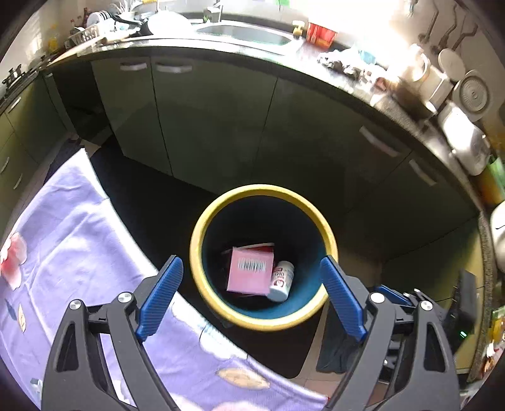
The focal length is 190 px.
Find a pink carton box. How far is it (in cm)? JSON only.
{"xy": [251, 267], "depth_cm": 34.3}
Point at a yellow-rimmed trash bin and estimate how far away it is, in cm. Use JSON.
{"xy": [255, 213], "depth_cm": 36.4}
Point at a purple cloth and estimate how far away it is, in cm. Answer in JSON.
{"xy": [109, 267], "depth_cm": 18.5}
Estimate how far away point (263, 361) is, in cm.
69.5
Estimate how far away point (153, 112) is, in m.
0.613
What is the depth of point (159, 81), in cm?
48.1
